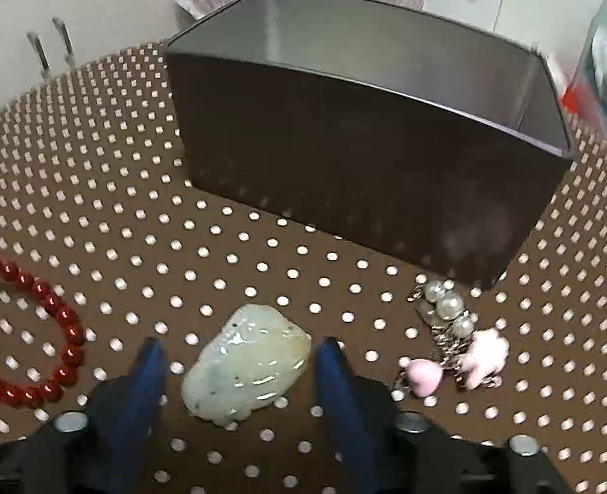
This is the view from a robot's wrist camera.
Query: how about the surface at (220, 424), is it farther than 25 cm from the camera
(Y/N)
Result: N
Query: What distance is the surface at (336, 208) from the camera at? Tell me briefly.
Result: 14.9 cm, roughly.
Query: I'd like the distance from the camera to the surface at (13, 474). Tell me briefly.
Result: Close to 5.2 cm.
Query: what is distance between the surface at (13, 474) and the surface at (166, 273)
Tell me briefly.
Result: I get 9.9 cm.
Query: Please identify which of the surface at (177, 205) and the surface at (563, 152) is nearest the camera. Tell me briefly.
Result: The surface at (563, 152) is the nearer one.
Query: Of the two, the surface at (166, 273) and the surface at (329, 22), which one is farther back? Tell me briefly.
Result: My answer is the surface at (329, 22).
Query: How far is the surface at (563, 152) to the surface at (177, 205)? Tell me briefly.
Result: Looks like 15.0 cm.
